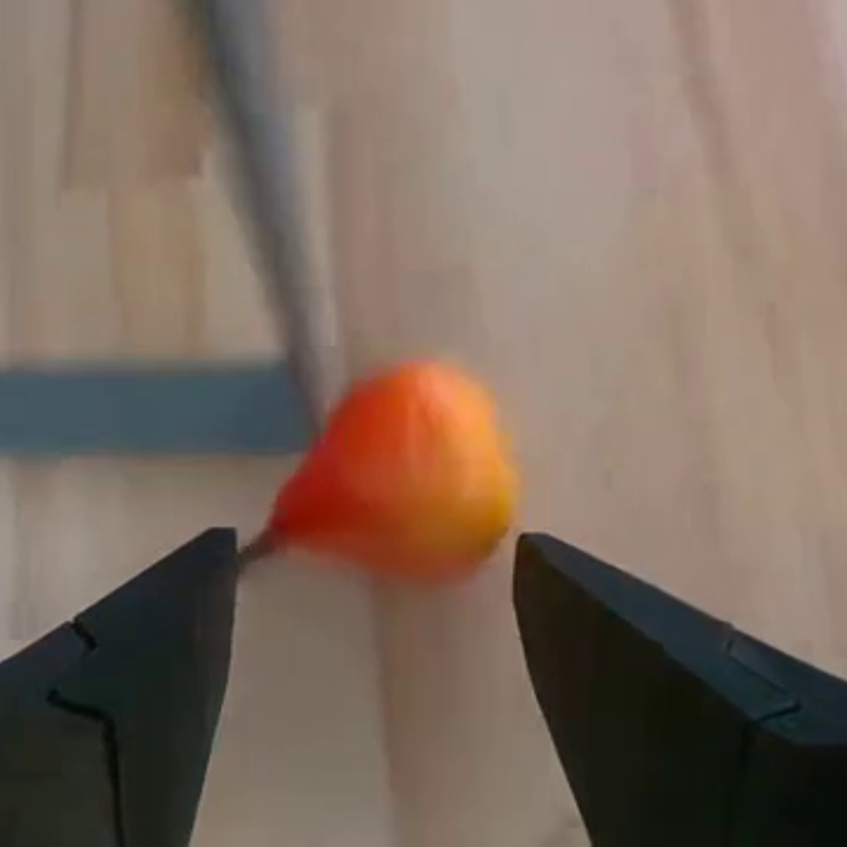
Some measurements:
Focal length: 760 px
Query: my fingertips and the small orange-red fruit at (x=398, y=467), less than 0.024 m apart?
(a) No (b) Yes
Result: (b) Yes
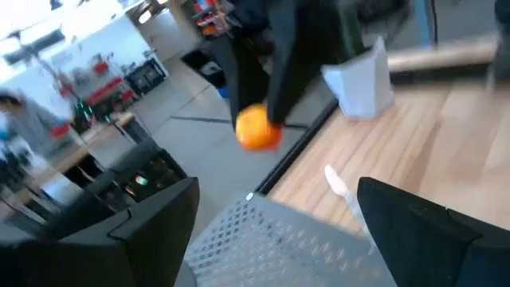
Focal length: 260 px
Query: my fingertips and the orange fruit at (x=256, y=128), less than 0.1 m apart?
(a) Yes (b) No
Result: (a) Yes
